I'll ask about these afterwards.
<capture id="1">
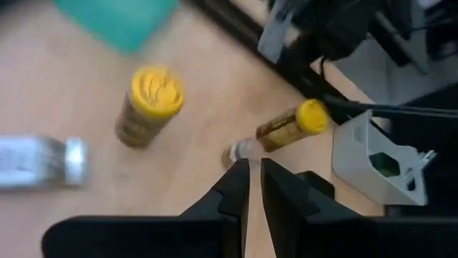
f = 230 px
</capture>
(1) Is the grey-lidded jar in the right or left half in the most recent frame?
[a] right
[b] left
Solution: [b] left
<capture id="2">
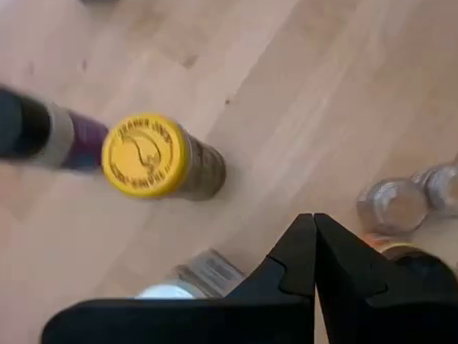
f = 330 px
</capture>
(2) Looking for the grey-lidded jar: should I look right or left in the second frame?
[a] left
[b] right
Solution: [b] right
